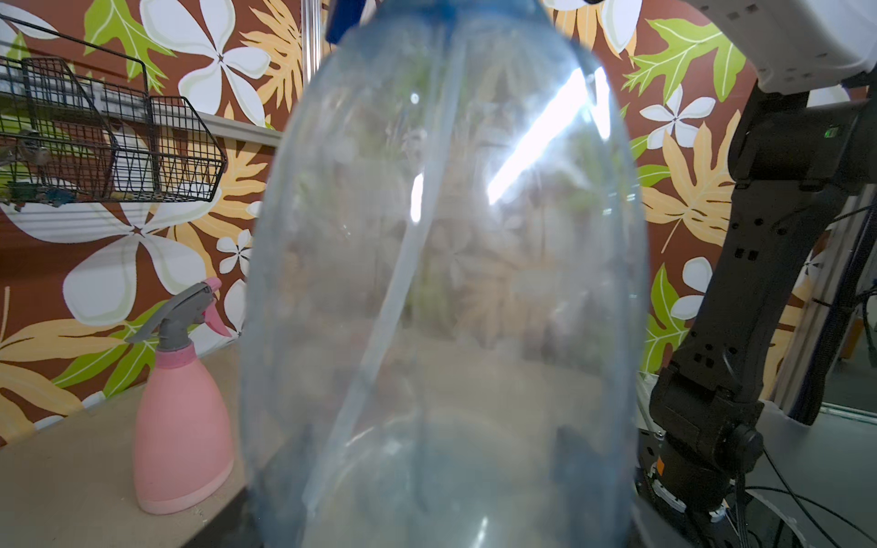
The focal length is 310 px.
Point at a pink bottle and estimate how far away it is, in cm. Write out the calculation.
Position in the image: (184, 451)
Edges: (177, 294), (185, 507)
Size in pixels = √((185 − 177)² + (507 − 294)²) = 213 px
True size ≈ 20.0 cm
Distance from the camera = focal length × true size / size in pixels = 310 × 20.0 / 213 = 29.1 cm
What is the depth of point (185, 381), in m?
0.302
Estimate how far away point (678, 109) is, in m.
0.522
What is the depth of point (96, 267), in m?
0.437
